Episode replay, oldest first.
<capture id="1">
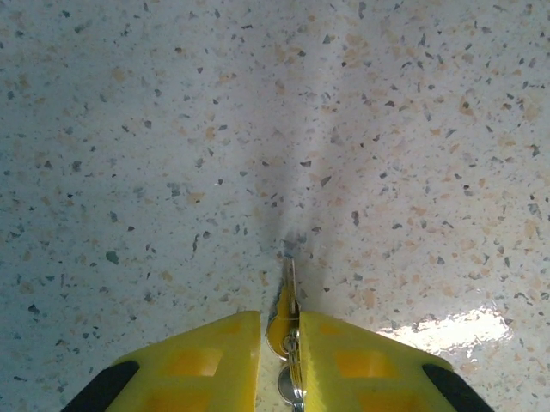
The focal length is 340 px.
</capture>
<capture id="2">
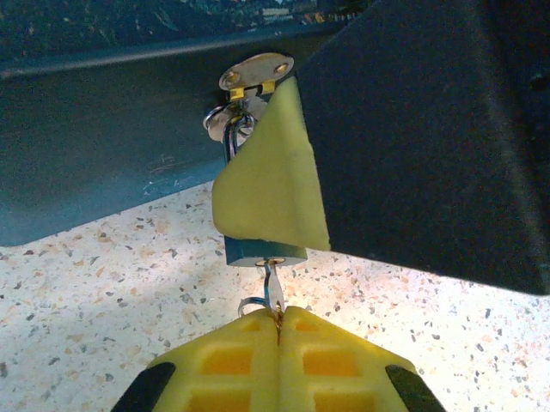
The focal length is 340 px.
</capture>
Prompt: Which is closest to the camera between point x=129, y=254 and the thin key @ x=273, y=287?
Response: the thin key @ x=273, y=287

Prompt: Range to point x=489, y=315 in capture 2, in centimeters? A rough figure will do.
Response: 16 cm

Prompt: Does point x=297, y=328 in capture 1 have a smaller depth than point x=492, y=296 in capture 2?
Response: yes

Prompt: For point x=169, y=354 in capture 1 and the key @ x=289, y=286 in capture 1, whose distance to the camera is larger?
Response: the key @ x=289, y=286 in capture 1

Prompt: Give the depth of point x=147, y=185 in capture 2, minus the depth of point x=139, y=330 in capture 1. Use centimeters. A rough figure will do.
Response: 2 cm

